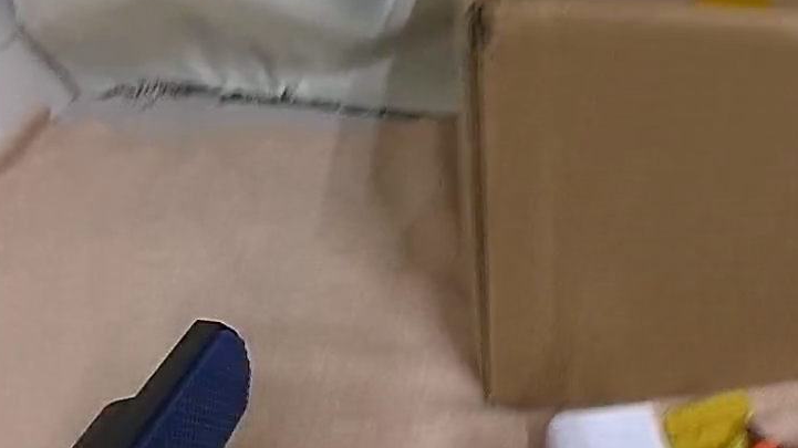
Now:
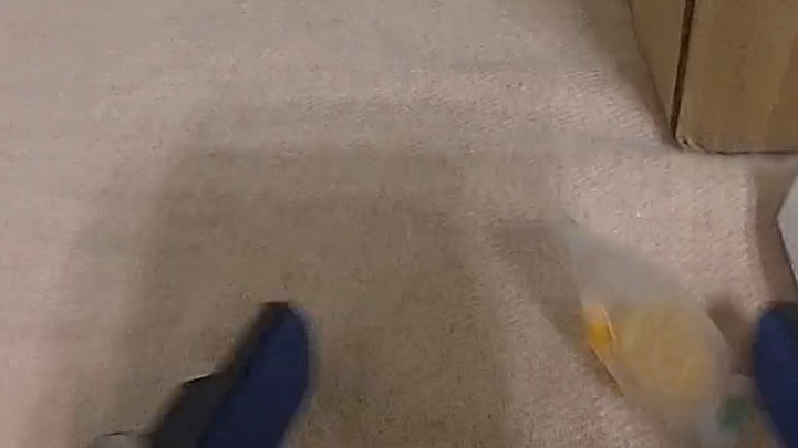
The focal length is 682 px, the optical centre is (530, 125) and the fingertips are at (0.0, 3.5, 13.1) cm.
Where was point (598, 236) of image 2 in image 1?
out of view
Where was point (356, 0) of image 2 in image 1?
[290, 299]
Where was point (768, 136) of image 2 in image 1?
[541, 402]
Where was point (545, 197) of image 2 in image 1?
[399, 444]
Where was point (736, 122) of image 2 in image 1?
[520, 395]
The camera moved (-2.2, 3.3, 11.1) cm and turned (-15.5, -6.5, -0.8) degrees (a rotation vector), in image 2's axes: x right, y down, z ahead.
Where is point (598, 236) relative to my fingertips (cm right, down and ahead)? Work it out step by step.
Same point in image 1: out of view, so can't triangulate
Depth ≈ 14.0 cm
Right of the camera = (x − centre x) × depth / focal length = (598 − 530) × 14.0 / 682 = 1.4 cm
Down from the camera = (y − centre y) × depth / focal length = (236 − 125) × 14.0 / 682 = 2.3 cm
From the fingertips = (right, down, depth) − fingertips = (1.4, 2.3, 14.0) − (0.0, 3.5, 13.1) = (1.4, -1.2, 0.9) cm
Between the fingers? maybe
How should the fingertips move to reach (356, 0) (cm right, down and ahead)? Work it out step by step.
Same point in image 1: (290, 299)
Lens distortion: too large to triangulate
Depth ≈ 19.9 cm
Right of the camera ≈ -5.3 cm
Down from the camera ≈ -3.8 cm
From the fingertips = (right, down, depth) − fingertips = (-5.3, -3.8, 19.9) − (0.0, 3.5, 13.1) = (-5.3, -7.3, 6.8) cm
Between the fingers? no
